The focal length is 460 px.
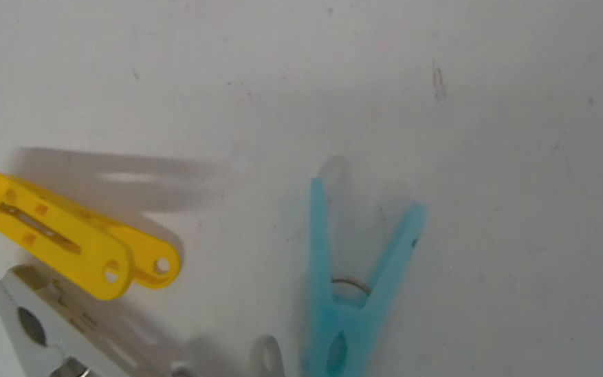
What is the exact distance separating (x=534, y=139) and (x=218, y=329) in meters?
0.105

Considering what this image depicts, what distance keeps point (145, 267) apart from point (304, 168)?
0.052 metres

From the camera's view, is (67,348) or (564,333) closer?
(67,348)

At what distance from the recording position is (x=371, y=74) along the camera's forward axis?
14.2cm

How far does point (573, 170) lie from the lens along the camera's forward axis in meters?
0.148

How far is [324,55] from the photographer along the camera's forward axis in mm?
141

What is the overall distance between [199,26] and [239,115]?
29 mm

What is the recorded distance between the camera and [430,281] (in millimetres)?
141

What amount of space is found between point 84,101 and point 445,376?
0.127 m

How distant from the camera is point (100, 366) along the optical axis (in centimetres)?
12.0

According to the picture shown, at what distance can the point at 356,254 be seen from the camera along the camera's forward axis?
5.43 inches

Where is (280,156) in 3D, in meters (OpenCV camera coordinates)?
(-0.007, -0.009, 0.138)

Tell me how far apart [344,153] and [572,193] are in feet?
0.213

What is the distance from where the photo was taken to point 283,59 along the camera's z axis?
13.9cm

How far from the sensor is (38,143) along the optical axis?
12.9 cm

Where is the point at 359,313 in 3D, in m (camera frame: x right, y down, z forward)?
(0.014, 0.030, 0.130)

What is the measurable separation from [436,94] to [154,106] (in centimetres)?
8.5

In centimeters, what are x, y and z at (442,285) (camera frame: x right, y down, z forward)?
(3.8, 2.4, 14.1)

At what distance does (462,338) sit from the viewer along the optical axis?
0.142 m

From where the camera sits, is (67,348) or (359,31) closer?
(67,348)
